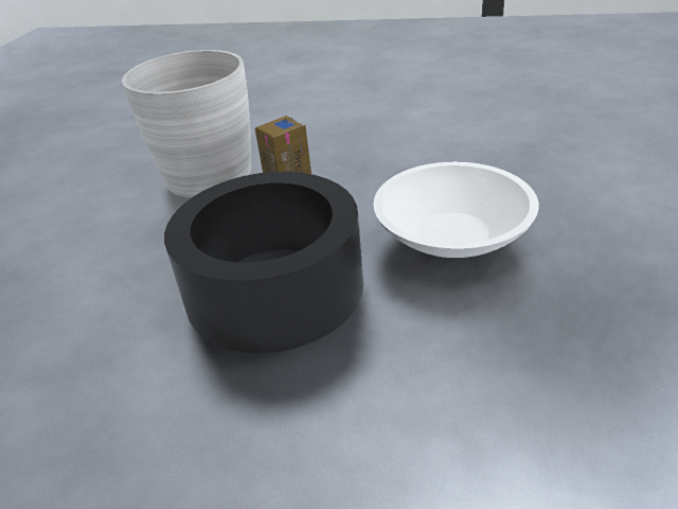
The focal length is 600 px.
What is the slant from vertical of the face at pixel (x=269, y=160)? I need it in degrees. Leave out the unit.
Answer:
0
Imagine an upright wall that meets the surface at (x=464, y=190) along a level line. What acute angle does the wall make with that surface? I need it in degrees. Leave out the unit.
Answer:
47
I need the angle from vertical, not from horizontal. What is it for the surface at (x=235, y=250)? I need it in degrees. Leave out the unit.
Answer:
0
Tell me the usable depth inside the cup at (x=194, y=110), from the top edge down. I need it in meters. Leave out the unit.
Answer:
0.08
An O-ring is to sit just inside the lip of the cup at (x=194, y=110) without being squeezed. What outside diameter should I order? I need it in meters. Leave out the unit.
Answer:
0.08
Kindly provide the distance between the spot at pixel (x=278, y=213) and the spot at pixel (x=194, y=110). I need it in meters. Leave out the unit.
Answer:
0.09
